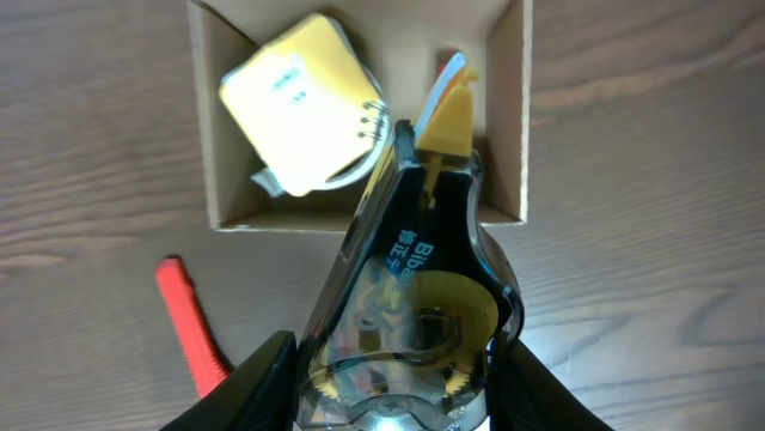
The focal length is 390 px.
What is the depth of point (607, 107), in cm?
30.8
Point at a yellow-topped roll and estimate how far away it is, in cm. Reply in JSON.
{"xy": [300, 96], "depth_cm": 21.9}
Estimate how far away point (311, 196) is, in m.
0.322
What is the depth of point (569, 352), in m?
0.340
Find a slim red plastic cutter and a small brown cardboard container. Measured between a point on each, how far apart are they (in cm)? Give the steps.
Slim red plastic cutter: at (185, 316), depth ≈ 34.2 cm
Small brown cardboard container: at (513, 133), depth ≈ 23.7 cm
Gap across the image ≈ 29.1 cm
Depth gap = 34.2 - 23.7 = 10.5 cm
Distance = sqrt(gap across the image^2 + depth gap^2) = sqrt(29.1^2 + 10.5^2) = 30.9 cm
